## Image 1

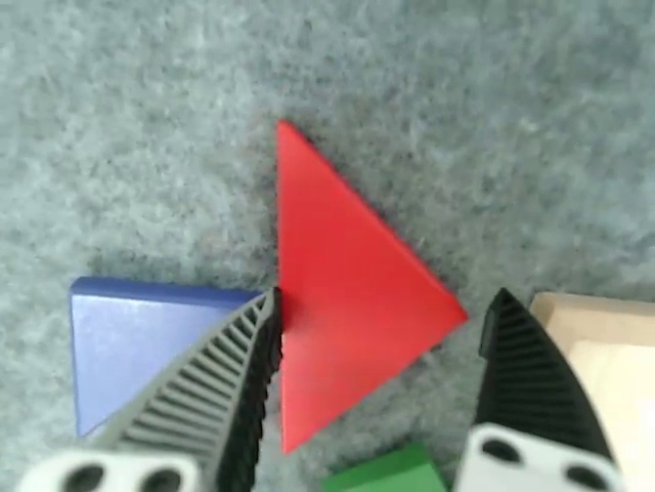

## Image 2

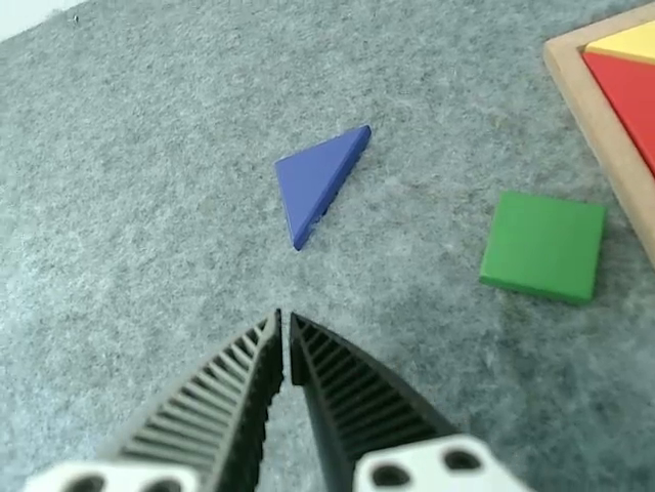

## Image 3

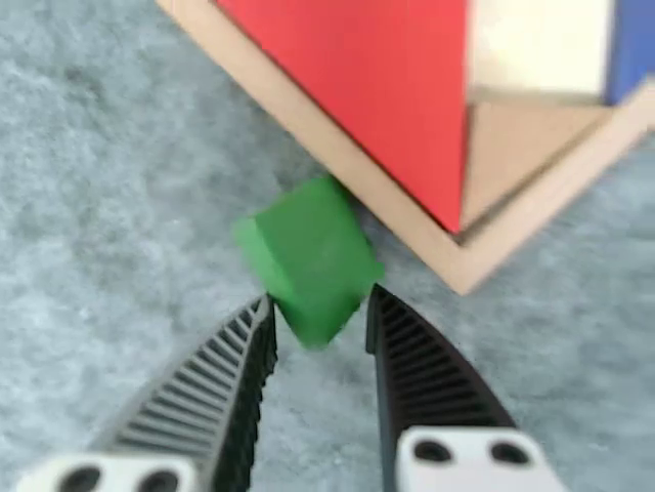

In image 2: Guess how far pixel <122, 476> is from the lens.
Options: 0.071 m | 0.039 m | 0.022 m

0.071 m

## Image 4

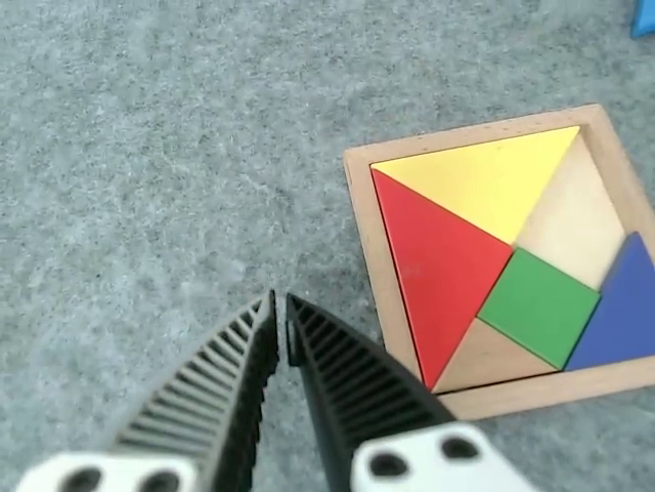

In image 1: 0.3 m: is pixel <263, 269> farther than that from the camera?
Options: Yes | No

No

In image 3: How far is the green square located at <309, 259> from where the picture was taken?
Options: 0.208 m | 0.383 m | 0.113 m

0.113 m

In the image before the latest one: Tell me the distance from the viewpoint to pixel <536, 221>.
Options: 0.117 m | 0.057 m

0.117 m

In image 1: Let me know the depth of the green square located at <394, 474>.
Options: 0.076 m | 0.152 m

0.152 m

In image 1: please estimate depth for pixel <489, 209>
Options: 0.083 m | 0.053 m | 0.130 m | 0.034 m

0.130 m

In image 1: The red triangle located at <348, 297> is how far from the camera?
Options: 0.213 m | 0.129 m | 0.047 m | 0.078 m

0.129 m

